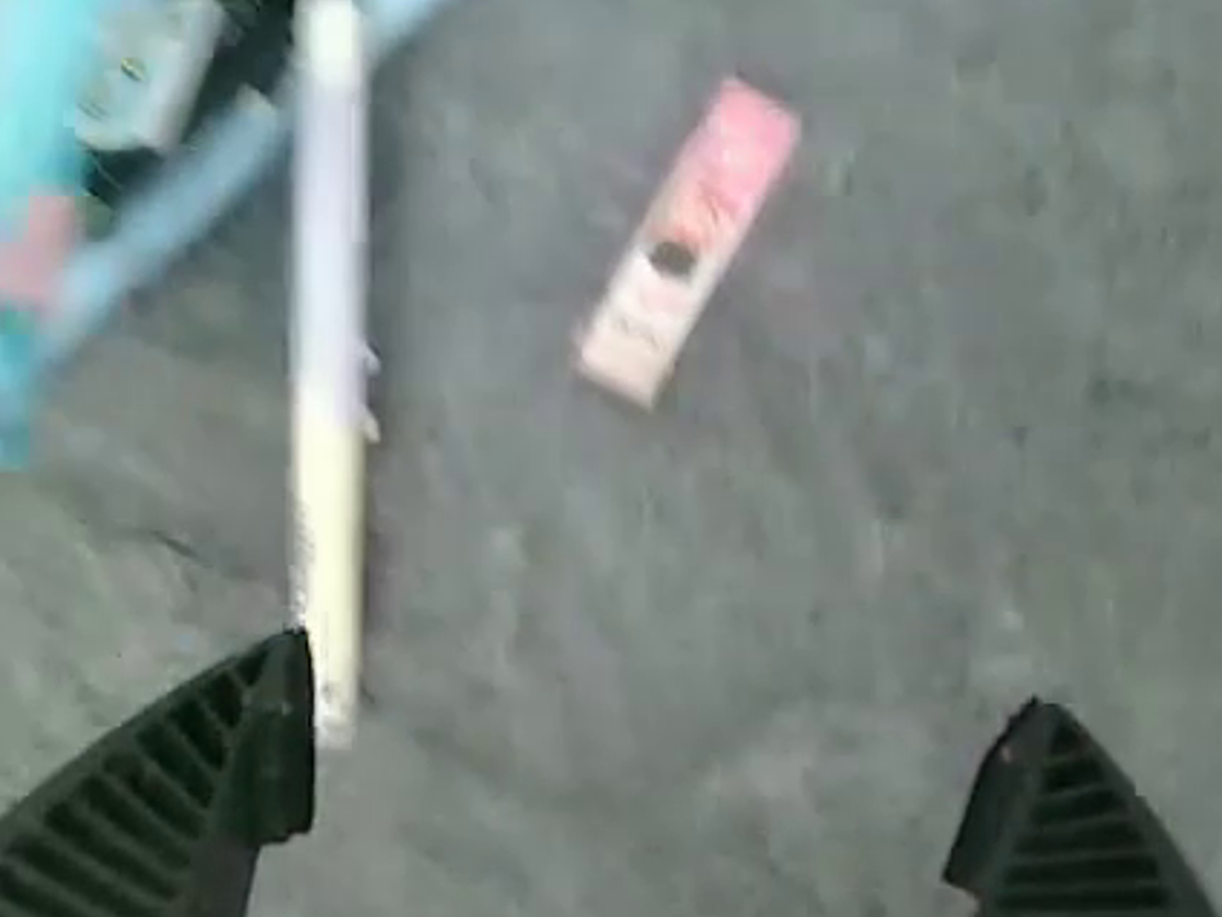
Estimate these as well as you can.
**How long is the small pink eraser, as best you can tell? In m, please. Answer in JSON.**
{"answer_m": 0.06}

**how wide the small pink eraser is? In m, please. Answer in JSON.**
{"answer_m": 0.02}

